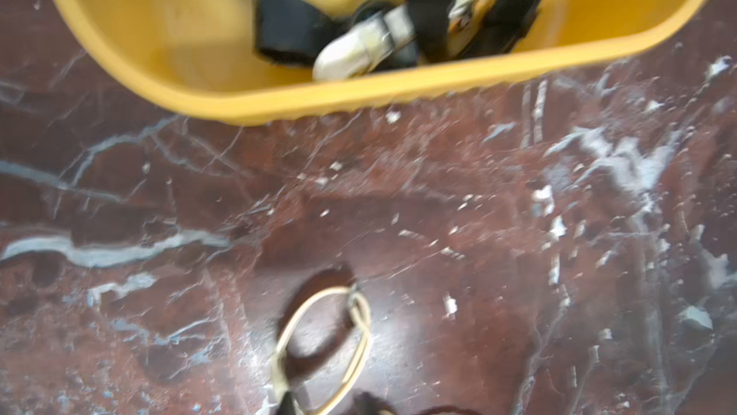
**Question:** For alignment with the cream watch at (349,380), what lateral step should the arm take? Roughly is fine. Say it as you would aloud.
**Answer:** Right: one centimetre.

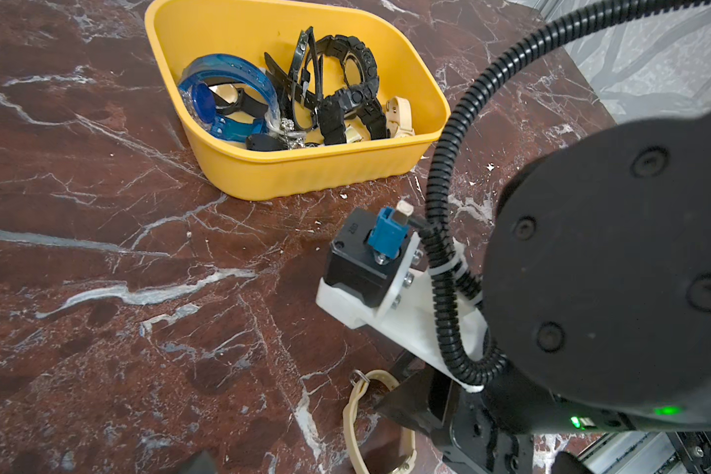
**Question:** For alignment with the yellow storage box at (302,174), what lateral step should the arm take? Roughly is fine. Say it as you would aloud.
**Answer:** Left: seven centimetres.

